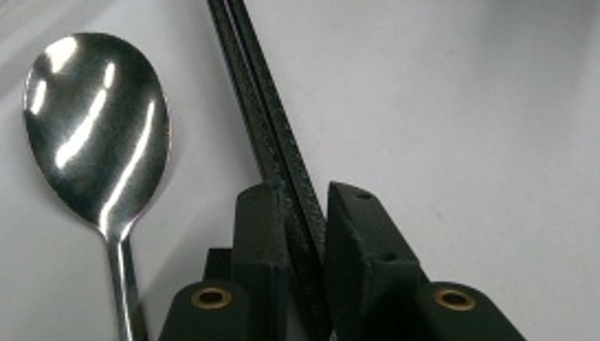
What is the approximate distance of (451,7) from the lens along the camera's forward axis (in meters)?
0.194

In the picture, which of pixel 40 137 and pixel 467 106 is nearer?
pixel 40 137

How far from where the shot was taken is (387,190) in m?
0.141

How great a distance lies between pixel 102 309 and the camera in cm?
10.7

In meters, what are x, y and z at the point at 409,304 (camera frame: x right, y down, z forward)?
(0.016, 0.020, 0.071)

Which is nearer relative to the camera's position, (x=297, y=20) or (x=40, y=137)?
(x=40, y=137)

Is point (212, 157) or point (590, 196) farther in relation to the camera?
point (590, 196)

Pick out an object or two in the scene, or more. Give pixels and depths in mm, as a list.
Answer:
- metal spoon (95, 139): 116 mm
- black chopsticks (258, 108): 122 mm

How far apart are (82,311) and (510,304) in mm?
109

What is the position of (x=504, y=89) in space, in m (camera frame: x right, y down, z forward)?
(0.071, -0.028, 0.174)

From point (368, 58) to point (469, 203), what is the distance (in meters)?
0.061

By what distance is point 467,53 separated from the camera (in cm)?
18.1

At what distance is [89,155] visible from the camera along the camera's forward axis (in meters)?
0.115

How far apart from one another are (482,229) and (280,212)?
0.074 m

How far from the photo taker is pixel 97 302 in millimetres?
107

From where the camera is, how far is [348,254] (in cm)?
8.0

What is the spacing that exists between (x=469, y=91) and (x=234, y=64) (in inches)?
3.37

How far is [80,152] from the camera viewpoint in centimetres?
11.4
